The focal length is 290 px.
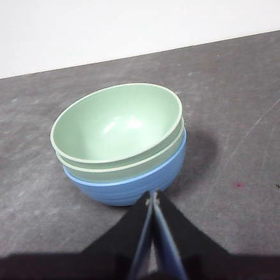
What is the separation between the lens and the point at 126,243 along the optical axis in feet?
0.275

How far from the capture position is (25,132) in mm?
533

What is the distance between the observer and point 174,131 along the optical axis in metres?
0.260

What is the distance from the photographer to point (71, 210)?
12.91 inches

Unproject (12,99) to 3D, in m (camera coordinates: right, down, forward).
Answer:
(-0.306, -0.098, 0.712)

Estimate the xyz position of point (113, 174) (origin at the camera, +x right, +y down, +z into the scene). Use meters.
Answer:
(-0.023, 0.030, 0.250)

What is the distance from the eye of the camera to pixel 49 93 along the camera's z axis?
2.242 feet

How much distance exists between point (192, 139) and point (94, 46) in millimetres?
503

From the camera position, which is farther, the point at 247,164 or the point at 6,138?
the point at 6,138

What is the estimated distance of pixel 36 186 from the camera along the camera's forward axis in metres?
0.383

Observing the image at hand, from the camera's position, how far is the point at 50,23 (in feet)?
2.514

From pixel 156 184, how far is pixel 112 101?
4.96 inches

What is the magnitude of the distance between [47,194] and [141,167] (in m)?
0.165

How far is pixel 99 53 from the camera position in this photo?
30.95 inches

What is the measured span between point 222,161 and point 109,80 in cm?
39.8

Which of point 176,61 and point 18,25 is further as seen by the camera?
point 18,25

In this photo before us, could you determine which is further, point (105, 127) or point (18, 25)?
point (18, 25)
